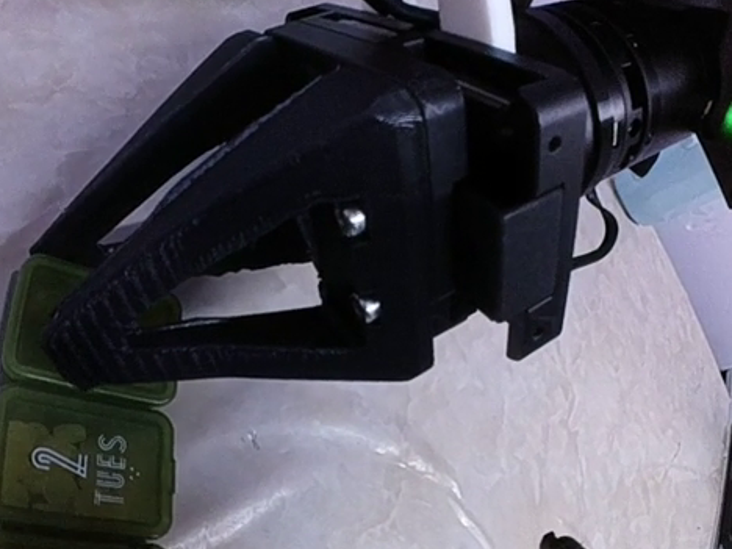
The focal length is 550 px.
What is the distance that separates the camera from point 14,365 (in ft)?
0.308

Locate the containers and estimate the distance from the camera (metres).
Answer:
(75, 463), 0.093 metres

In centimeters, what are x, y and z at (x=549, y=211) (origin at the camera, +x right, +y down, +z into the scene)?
(3.3, -1.1, 9.5)

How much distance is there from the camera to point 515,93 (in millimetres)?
92

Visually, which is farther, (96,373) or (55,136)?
(55,136)

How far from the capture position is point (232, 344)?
104 mm

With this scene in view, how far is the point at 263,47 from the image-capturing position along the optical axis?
12.5 centimetres

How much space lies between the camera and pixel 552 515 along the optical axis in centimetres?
22.8

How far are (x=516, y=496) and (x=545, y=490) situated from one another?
23mm

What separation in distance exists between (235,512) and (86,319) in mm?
75

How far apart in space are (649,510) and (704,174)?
11.72 inches

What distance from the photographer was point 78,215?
0.120 m

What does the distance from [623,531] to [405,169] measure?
0.276 metres

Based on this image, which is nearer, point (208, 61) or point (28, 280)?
point (28, 280)

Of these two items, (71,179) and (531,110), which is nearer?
(531,110)

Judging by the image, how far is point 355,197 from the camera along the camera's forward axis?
9.1 centimetres

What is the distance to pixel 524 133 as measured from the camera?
86mm

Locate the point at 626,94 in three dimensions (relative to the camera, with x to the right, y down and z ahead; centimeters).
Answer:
(6.9, -4.8, 13.0)
